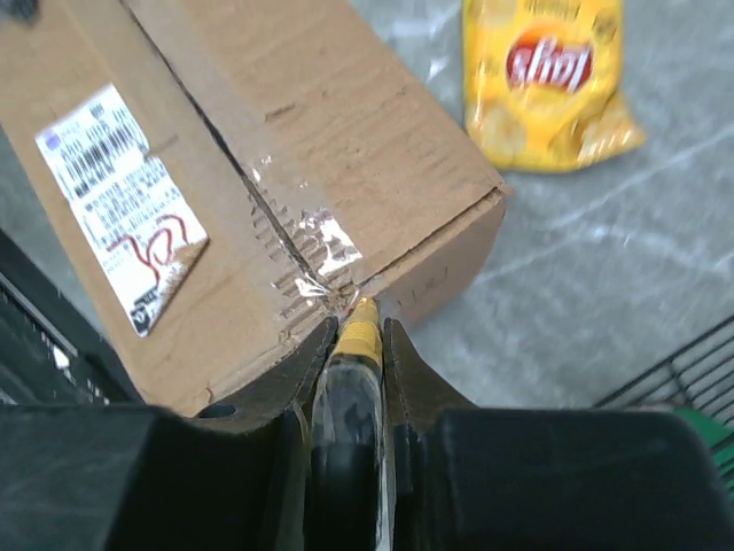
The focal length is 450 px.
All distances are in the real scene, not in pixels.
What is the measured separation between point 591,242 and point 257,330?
0.380 meters

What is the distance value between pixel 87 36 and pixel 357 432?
27.9 cm

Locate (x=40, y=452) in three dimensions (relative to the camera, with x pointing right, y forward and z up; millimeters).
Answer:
(-24, 32, -13)

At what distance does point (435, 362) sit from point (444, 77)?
282 millimetres

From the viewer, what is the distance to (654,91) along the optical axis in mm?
459

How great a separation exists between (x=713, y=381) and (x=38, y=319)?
67.5 centimetres

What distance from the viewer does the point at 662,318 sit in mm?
461

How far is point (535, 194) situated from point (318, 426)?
42.0cm

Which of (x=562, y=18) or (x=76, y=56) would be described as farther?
(x=562, y=18)

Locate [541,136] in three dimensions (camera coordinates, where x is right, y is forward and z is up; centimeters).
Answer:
(15.8, 42.8, 13.0)

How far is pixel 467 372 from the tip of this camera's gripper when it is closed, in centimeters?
32.5

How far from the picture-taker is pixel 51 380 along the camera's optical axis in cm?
42.4

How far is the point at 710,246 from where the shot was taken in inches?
18.26

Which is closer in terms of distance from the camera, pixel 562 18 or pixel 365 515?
pixel 365 515

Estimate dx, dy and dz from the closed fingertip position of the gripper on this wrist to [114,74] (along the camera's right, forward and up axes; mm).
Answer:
(-137, 93, 126)

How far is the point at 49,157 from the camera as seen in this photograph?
23.8 centimetres

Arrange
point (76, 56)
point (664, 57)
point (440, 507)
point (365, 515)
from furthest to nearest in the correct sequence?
point (664, 57) > point (76, 56) > point (365, 515) > point (440, 507)

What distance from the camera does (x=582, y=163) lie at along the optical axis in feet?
1.393

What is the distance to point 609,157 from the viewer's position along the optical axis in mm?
457

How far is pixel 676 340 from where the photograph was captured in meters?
0.462

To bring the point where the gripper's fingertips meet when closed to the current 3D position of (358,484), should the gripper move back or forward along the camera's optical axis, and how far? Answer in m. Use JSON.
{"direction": "back", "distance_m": 0.073}

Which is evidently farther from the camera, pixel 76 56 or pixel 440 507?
pixel 76 56

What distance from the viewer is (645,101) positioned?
458 mm

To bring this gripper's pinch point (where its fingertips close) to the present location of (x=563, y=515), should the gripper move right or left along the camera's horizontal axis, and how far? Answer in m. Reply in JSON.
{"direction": "right", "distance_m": 0.018}

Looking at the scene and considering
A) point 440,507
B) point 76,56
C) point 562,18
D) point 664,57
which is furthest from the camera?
point 664,57

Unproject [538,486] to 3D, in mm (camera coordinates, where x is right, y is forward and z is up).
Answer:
(11, 30, -14)

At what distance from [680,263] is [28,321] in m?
0.650
